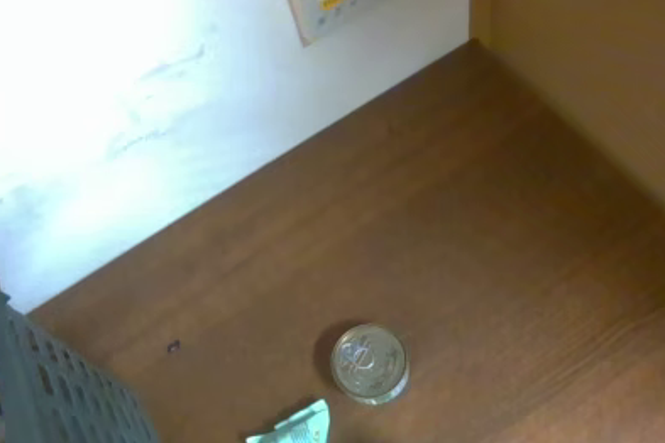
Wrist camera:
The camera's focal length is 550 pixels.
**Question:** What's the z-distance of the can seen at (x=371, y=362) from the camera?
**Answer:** It's about 53.8 centimeters away.

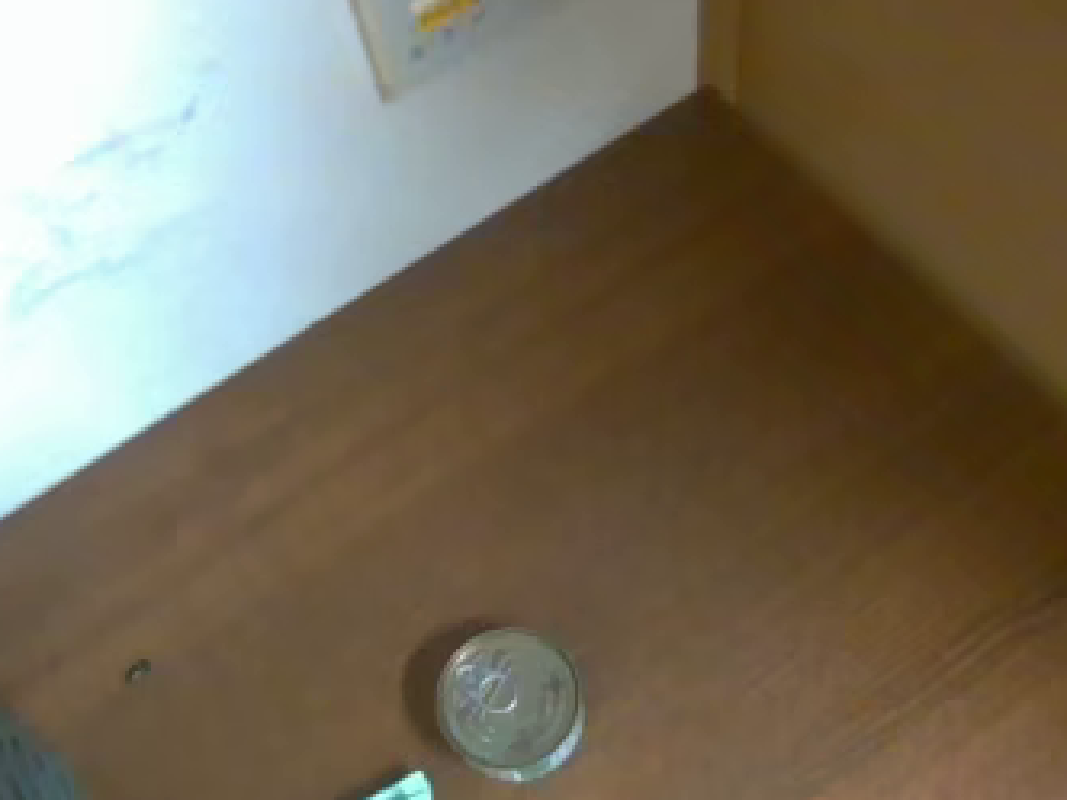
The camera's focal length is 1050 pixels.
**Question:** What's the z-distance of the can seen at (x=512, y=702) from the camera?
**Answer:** It's about 53.8 centimeters away.

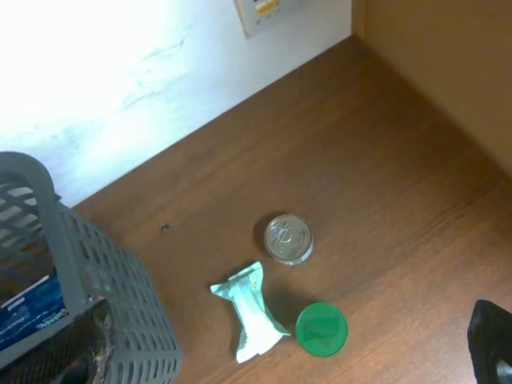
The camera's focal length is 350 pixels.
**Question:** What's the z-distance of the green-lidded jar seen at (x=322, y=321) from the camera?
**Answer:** It's about 43.6 centimeters away.

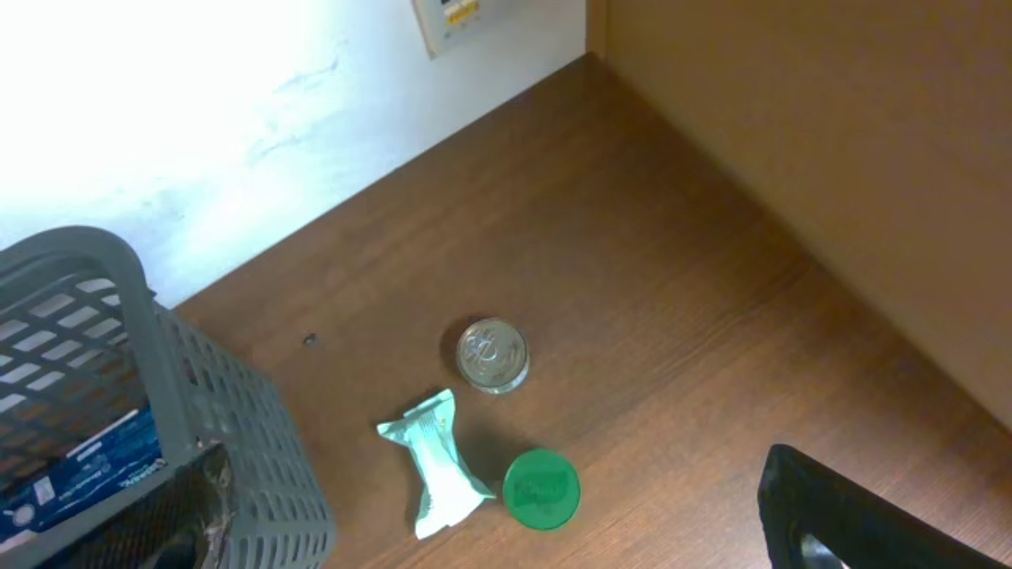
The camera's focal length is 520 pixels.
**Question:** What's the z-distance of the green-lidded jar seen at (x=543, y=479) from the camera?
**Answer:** It's about 43.6 centimeters away.

